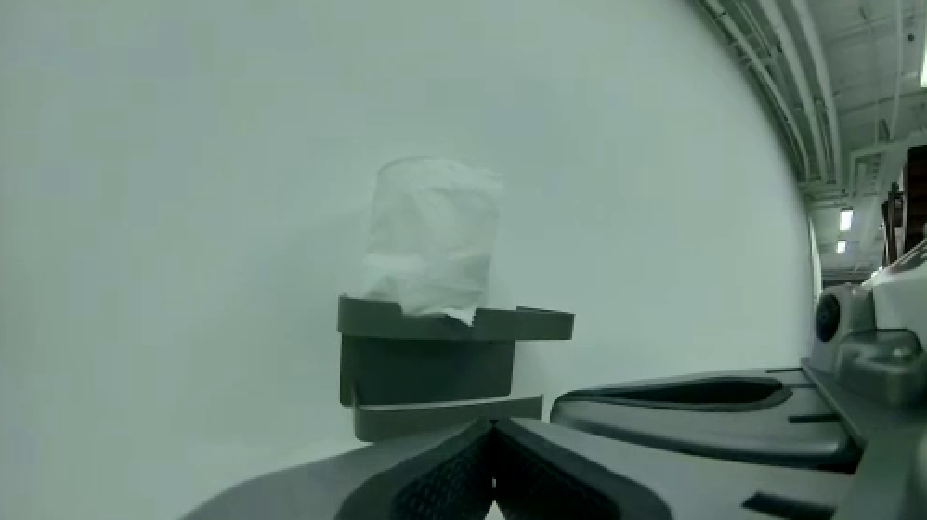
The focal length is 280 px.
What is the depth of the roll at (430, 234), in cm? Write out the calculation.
Physical size ≈ 9.5 cm
Endpoints: (416, 313), (445, 157)
Size in pixels = √((445 − 416)² + (313 − 157)²) = 159 px
Depth = focal length × physical size / size in pixels = 280 × 9.5 / 159 = 16.7 cm
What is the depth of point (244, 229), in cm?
18.3
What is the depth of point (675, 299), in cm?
45.4
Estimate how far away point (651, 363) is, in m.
0.418
